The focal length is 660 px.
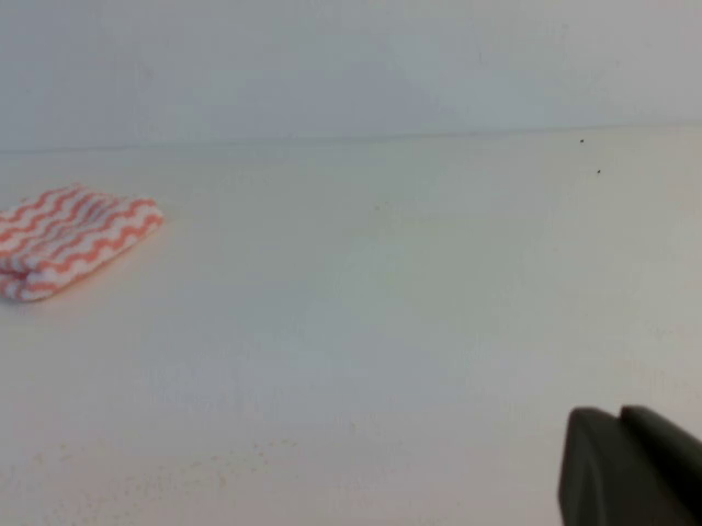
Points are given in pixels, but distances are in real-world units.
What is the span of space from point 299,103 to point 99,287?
25.5 cm

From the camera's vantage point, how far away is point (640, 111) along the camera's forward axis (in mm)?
581

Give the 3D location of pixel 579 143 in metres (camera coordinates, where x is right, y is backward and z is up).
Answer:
(0.198, -0.557, 0.107)

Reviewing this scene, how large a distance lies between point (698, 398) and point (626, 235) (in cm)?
15.8

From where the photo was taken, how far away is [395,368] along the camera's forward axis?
1.126 ft

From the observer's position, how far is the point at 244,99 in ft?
1.877

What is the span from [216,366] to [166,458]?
63 millimetres

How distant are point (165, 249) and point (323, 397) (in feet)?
0.586

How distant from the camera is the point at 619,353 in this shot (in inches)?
13.50

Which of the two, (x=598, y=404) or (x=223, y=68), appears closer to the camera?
(x=598, y=404)

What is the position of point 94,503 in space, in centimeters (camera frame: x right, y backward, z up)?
(-10.3, -27.9, -9.7)

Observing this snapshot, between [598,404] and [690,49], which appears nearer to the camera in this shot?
[598,404]

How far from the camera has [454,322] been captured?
1.221ft

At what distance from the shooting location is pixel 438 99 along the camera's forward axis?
0.576 metres

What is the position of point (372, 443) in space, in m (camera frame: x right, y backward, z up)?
(0.014, -0.300, -0.078)

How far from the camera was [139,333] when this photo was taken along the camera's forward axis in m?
0.373

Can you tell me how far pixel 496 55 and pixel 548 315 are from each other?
10.77 inches

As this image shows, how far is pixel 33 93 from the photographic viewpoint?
0.564 metres

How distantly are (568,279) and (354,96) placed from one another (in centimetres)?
26.4

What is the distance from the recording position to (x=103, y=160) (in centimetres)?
56.4

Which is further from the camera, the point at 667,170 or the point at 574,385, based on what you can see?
the point at 667,170
